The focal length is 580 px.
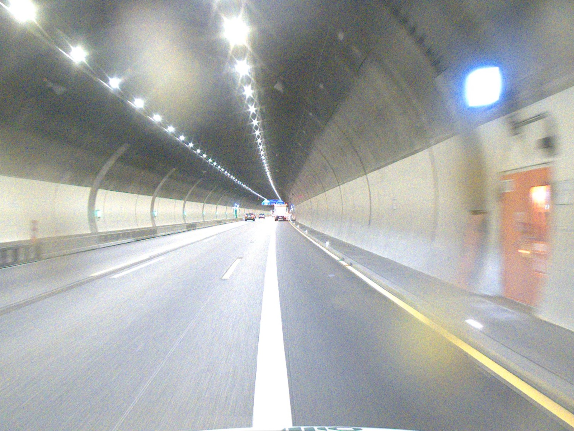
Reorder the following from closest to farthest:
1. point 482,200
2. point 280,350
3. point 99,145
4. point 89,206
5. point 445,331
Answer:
point 280,350 < point 445,331 < point 482,200 < point 99,145 < point 89,206

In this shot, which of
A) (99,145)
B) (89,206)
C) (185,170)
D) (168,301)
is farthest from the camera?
(185,170)

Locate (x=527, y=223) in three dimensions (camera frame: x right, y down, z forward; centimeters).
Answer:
(381, 13, 918)

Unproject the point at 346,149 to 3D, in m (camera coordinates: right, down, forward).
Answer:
(2.67, -2.83, 26.05)

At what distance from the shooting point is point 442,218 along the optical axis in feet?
45.6

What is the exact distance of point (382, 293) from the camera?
11.5 meters

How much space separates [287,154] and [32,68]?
1194 inches

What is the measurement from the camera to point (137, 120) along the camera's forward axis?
121 ft

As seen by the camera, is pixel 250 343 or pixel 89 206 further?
pixel 89 206

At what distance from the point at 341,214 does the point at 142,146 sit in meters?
17.5

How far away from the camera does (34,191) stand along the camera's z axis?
30725 mm

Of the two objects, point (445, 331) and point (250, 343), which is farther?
point (445, 331)

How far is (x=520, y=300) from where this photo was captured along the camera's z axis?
9525mm

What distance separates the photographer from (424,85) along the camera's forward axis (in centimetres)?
1289

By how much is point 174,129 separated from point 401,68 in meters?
32.3

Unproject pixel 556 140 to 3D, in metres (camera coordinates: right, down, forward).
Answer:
(3.81, -1.01, 8.19)

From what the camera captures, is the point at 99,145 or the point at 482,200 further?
the point at 99,145

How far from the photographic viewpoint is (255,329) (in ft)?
25.5

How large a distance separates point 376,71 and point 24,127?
17.8 meters

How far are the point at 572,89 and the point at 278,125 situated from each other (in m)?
30.8

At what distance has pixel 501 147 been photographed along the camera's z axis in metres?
10.2

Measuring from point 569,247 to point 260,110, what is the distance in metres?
28.1

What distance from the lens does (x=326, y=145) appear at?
30393mm
